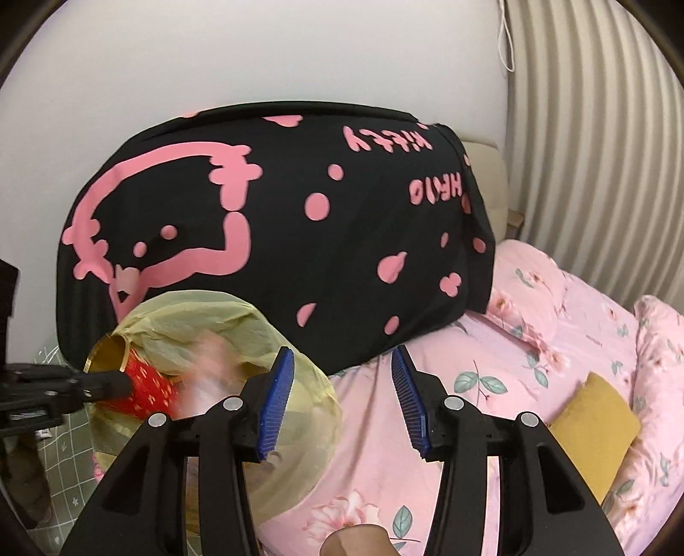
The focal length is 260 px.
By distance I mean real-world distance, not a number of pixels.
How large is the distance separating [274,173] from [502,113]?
1554 millimetres

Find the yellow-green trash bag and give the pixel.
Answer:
(299,411)

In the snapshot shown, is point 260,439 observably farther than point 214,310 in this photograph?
No

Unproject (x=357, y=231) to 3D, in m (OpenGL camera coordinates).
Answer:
(0.025, 0.097, -0.449)

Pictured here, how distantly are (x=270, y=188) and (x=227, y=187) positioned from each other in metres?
0.061

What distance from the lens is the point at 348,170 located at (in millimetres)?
413

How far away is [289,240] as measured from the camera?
1.204 feet

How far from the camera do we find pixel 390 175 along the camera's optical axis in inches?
18.68

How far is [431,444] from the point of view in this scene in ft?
0.215

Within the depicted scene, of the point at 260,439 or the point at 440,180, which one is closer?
the point at 260,439

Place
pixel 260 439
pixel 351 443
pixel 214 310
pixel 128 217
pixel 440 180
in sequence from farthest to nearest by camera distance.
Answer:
1. pixel 440 180
2. pixel 351 443
3. pixel 128 217
4. pixel 214 310
5. pixel 260 439

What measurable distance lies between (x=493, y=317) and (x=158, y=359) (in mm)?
807

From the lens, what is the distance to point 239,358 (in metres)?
0.200

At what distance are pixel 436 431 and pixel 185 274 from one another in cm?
32.3

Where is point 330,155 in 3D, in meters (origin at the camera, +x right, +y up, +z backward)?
(-0.019, 0.216, -0.395)

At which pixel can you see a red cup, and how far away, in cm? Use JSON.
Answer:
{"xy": [150, 387], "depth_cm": 15.5}

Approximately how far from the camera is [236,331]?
0.208m

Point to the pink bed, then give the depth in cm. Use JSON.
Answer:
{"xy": [534, 342], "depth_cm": 61.5}

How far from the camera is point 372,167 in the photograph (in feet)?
1.459

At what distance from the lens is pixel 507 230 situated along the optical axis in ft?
4.125
